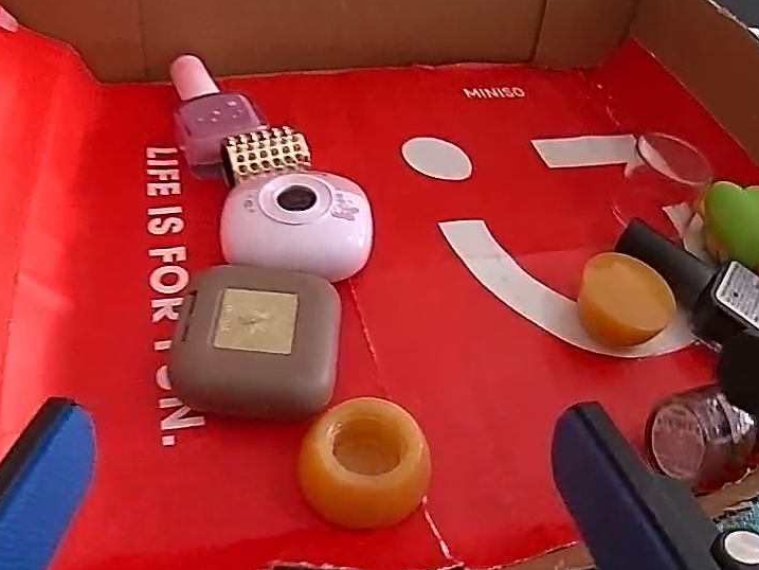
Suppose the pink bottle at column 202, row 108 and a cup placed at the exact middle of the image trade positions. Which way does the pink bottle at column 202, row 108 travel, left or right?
Right.

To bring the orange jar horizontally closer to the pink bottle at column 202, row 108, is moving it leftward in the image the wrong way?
No.

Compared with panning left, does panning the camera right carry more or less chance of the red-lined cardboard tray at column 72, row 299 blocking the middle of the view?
Less.

